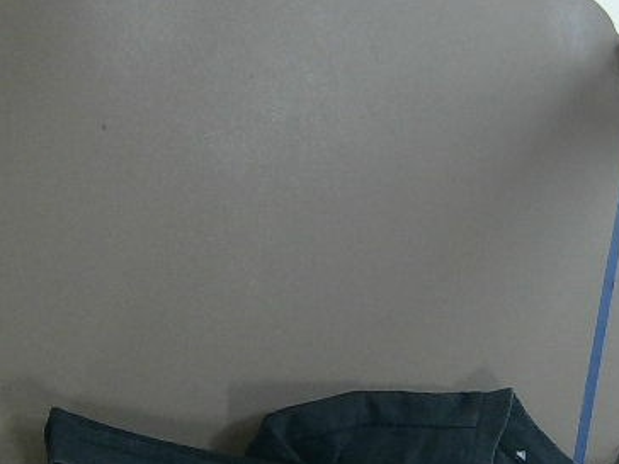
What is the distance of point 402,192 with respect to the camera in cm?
37.7

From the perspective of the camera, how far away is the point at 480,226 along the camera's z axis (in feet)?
1.334

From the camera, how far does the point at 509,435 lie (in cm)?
39.2

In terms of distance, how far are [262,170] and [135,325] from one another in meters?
0.084

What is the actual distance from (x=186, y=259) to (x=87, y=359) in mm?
52

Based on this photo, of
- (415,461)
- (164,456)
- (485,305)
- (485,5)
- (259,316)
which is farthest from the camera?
(485,5)

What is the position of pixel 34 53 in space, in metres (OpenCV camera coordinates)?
(-0.094, -0.062, 0.283)

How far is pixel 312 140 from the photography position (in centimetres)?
34.9

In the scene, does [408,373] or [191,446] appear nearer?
[191,446]

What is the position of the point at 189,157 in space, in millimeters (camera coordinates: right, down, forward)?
(-46, -29, 313)

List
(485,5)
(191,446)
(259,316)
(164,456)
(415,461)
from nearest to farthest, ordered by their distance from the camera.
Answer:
(164,456), (191,446), (259,316), (415,461), (485,5)

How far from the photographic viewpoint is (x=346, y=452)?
0.329 metres

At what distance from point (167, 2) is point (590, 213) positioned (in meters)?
0.281

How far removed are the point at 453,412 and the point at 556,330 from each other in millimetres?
100

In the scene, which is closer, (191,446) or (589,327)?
(191,446)

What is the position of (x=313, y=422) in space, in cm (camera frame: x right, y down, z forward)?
(0.2, 7.8, 32.0)

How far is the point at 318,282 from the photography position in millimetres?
341

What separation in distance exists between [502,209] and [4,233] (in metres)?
0.253

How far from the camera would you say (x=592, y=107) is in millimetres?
481

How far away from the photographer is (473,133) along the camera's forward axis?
41.3cm

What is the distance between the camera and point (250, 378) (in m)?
0.315

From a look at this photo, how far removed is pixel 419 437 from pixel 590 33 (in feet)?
0.938

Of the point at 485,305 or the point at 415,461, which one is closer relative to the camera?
the point at 415,461
